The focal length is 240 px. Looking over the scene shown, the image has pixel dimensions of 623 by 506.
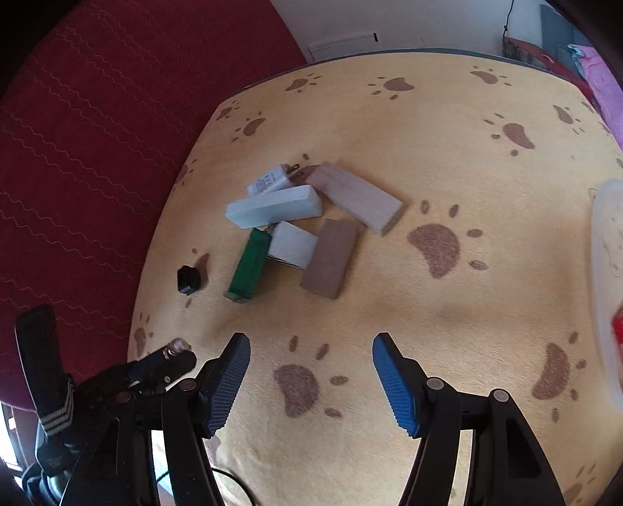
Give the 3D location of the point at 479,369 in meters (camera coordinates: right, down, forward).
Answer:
(0.117, 0.067, 0.129)

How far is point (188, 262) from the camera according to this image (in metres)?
0.271

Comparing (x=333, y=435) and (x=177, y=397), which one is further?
(x=333, y=435)

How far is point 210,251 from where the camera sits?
0.259 m

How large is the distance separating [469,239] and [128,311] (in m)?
0.456

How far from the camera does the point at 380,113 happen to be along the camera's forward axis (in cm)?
22.4

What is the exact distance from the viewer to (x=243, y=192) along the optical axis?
26.6cm

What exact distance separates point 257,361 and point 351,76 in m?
0.396

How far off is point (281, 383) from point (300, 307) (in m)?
0.067

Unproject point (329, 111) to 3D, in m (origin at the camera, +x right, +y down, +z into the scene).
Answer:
(0.021, -0.209, 0.256)

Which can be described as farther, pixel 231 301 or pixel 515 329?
pixel 231 301

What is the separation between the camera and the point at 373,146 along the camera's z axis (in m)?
0.214

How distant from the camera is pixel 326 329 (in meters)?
0.182

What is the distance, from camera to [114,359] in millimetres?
268

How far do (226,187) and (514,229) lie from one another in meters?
0.320

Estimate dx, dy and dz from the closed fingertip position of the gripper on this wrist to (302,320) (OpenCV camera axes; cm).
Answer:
(-0.9, 0.1, 6.3)

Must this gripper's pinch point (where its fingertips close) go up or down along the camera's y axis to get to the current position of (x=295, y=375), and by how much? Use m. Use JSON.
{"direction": "down", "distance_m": 0.045}

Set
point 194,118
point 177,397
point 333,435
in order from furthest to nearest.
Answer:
point 194,118 → point 333,435 → point 177,397

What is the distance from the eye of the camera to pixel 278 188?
0.724 ft

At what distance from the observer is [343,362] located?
17.0 centimetres

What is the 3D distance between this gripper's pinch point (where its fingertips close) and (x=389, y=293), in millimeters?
73

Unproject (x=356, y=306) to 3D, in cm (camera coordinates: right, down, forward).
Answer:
(3.3, 2.5, 17.8)

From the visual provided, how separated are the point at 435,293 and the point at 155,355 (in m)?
0.246

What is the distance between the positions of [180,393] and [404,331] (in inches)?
5.72

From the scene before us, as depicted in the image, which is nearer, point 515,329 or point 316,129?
point 515,329

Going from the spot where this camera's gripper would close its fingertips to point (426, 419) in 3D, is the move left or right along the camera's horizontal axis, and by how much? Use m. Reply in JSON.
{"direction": "right", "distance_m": 0.035}

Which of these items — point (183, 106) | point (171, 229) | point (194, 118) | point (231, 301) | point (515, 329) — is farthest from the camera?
point (194, 118)
